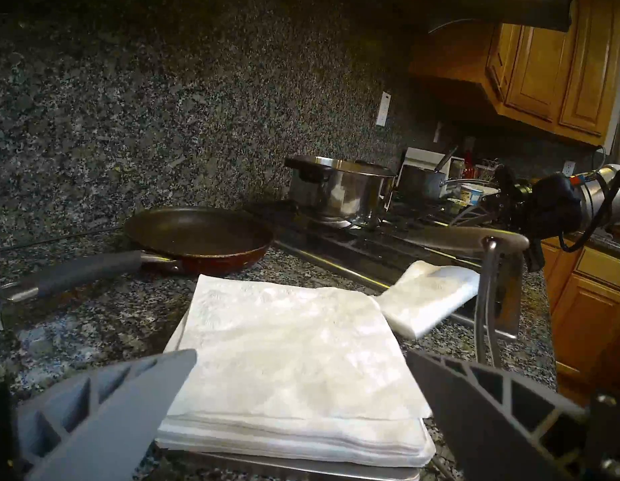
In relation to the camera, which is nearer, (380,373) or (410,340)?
(380,373)

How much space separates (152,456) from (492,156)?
2610 millimetres

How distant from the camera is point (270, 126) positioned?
72.3cm

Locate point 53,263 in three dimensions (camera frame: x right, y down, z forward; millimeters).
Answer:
(-322, 25, 366)

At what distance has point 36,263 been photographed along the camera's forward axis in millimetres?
356

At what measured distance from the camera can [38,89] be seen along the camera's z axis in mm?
347

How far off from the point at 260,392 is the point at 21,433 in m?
0.143

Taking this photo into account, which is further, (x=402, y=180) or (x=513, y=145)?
(x=513, y=145)

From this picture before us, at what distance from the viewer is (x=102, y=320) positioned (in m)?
0.285

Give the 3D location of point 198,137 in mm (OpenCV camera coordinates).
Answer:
(-200, -187, 580)

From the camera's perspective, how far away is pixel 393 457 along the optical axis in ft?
0.564

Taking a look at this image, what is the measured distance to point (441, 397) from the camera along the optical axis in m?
0.086

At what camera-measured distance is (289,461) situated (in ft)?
0.574

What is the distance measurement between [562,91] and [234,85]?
197.3 centimetres

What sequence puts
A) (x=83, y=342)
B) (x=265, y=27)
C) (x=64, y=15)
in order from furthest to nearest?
(x=265, y=27), (x=64, y=15), (x=83, y=342)

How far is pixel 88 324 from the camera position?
0.904 ft

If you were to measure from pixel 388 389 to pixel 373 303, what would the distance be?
108 mm

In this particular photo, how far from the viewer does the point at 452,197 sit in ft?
4.379

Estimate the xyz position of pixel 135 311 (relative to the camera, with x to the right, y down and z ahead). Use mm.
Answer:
(-176, 70, 310)

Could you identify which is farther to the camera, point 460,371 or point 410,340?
point 410,340

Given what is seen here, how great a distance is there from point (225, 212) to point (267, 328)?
345 millimetres

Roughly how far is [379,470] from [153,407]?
0.160 meters

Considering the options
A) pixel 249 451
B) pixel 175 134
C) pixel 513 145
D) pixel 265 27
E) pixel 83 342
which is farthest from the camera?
pixel 513 145
